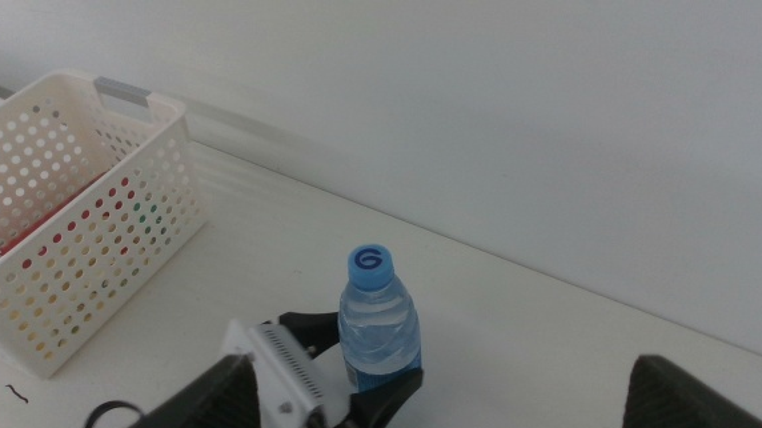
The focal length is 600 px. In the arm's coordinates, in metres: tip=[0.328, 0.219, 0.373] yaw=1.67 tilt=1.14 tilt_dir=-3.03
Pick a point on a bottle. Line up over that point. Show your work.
Bottle: pixel (377, 315)
Spot straight below the gripper: below the picture
Error right in the picture: about -0.034 m
Error up in the picture: about 0.200 m
Picture right, in the arm's axes = (cos(yaw), sin(yaw)) = (cos(1.67), sin(1.67)) = (-0.099, 0.995)
Picture up, in the arm's axes = (-sin(yaw), cos(yaw)) = (-0.995, -0.099)
Move = error right * picture right + error up * picture up = -0.034 * (-0.099, 0.995) + 0.200 * (-0.995, -0.099) = (-0.196, -0.054) m
Goal = tip + move = (0.328, 0.219) + (-0.196, -0.054) = (0.132, 0.165) m
Length of the move = sqrt((-0.196)^2 + (-0.054)^2) = 0.203 m
Lined up already (within 0.02 m)? 0.203 >= 0.02, so no
